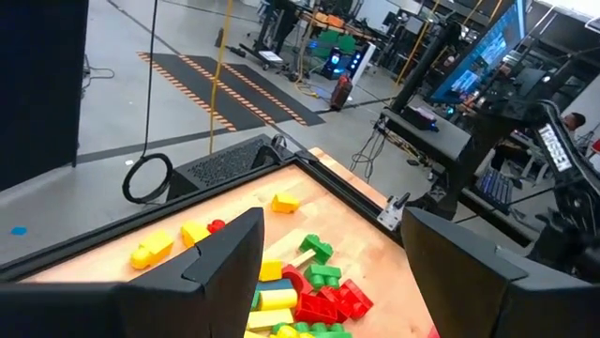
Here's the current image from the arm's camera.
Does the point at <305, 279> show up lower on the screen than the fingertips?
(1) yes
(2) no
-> (1)
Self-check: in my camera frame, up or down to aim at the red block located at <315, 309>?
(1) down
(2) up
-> (1)
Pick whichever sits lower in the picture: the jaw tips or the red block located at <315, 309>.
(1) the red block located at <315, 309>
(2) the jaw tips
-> (1)
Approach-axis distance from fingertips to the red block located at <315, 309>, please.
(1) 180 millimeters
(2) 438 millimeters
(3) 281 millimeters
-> (3)
